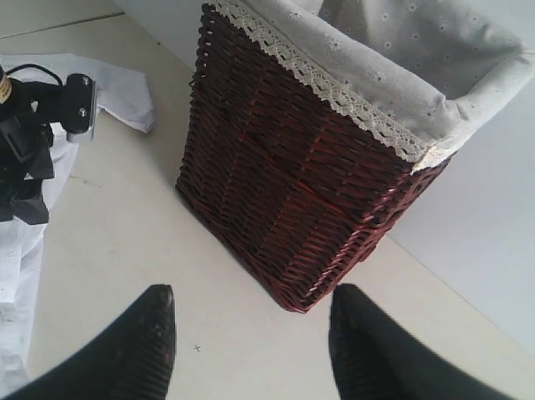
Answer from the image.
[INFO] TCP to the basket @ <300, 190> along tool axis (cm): 34.5
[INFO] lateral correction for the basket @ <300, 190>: right
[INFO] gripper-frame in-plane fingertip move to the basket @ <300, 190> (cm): right: 5.8; down: 8.7
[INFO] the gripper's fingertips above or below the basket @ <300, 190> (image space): below
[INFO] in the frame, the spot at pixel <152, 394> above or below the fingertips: below
